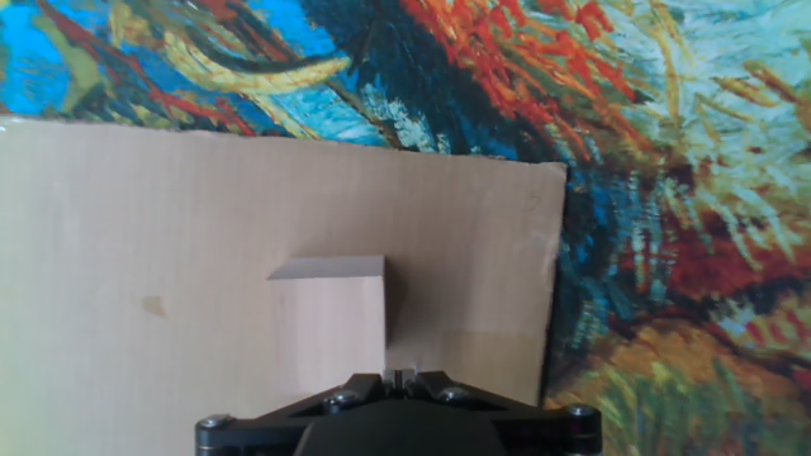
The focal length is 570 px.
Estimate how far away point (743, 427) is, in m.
0.379
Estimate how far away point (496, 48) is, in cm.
33.5
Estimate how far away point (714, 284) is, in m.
0.362
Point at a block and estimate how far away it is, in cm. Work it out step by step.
Pixel: (328, 322)
Opposite edges: (271, 328), (384, 325)
Apparent size = sqrt((384 - 271)^2 + (328 - 325)^2) = 113 px
True size: about 5.7 cm
Depth = focal length * true size / apparent size = 570 * 5.7 / 113 = 28.8 cm
